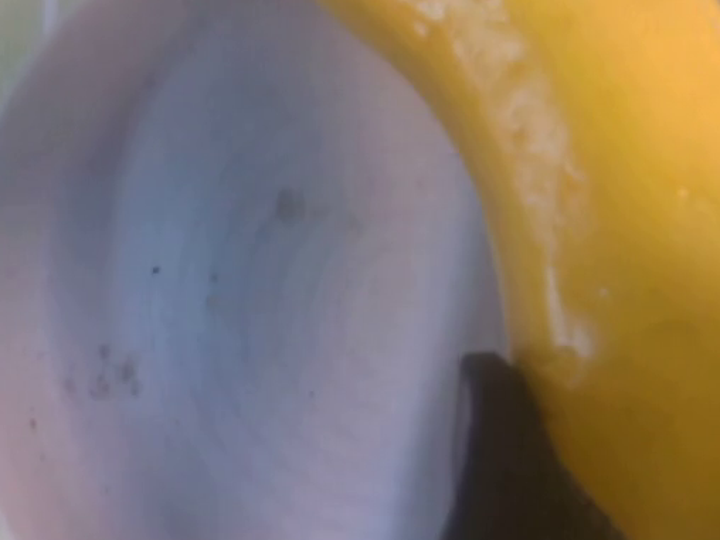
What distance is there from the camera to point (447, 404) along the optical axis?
0.651 feet

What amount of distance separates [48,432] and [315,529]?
0.211 feet

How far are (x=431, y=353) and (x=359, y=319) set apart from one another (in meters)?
0.018

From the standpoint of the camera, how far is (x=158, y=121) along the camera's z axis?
187 millimetres

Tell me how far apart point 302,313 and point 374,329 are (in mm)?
17

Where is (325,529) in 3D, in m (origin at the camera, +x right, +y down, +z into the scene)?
(-0.008, 0.060, 0.199)

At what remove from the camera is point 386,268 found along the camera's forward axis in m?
0.195

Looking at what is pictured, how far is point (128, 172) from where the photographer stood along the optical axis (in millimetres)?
188

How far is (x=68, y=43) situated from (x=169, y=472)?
0.098 metres

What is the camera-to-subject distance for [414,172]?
193 millimetres

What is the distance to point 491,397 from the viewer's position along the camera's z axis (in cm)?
10.2

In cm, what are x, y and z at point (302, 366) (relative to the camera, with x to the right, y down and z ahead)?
(-1.3, 2.2, 19.5)

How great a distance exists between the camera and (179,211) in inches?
7.46

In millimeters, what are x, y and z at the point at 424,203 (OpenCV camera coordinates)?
(14, -15, 194)

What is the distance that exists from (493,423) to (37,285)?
0.416 feet

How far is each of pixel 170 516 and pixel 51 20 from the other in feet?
0.374

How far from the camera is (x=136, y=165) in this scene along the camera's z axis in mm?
188

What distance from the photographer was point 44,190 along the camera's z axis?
0.186 metres
